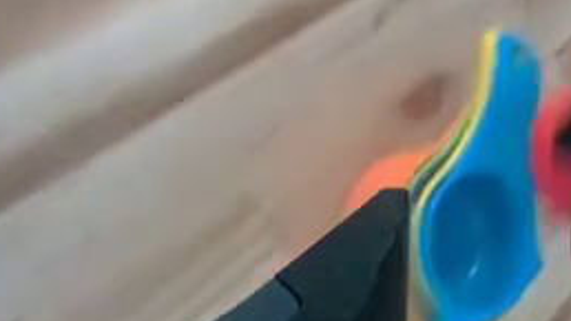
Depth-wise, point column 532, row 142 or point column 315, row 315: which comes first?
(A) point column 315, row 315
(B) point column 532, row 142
A
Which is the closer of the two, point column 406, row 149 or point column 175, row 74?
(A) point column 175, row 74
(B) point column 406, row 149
A
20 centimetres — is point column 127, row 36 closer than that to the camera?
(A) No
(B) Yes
A
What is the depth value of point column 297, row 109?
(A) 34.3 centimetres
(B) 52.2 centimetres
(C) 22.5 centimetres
A
